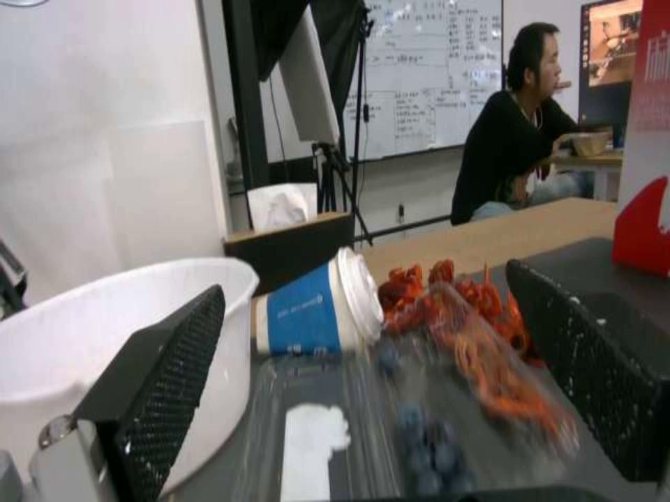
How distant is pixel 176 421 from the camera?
8.6 centimetres

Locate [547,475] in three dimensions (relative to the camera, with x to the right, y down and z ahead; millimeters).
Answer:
(140, 109, 219)

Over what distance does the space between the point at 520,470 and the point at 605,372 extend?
0.18 metres

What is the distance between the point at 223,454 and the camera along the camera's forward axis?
0.27m

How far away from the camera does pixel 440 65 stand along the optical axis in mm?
2688

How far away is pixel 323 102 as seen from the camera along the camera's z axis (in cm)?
117.8

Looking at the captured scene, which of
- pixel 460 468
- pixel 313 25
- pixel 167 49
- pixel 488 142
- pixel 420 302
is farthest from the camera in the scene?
pixel 488 142

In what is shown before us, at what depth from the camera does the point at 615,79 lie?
131.7cm

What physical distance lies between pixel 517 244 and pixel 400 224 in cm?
243.6

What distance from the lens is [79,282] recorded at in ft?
1.91

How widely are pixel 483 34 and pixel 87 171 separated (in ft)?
9.93

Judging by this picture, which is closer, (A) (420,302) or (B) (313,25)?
(A) (420,302)

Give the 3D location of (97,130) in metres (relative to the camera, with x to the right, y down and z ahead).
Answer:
(-0.397, -0.156, 0.563)

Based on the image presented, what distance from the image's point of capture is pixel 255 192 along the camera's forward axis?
0.62 m

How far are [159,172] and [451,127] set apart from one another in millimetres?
2672

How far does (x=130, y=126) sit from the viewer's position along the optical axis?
0.58m

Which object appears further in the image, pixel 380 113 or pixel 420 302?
pixel 380 113

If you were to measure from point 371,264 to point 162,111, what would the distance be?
1.393ft

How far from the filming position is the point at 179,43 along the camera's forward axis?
1.905 feet

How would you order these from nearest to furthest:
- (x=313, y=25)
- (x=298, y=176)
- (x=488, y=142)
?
(x=313, y=25), (x=488, y=142), (x=298, y=176)

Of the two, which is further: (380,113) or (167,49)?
(380,113)

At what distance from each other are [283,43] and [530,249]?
752 millimetres

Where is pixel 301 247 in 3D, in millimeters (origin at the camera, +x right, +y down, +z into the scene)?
(-55, -8, 587)
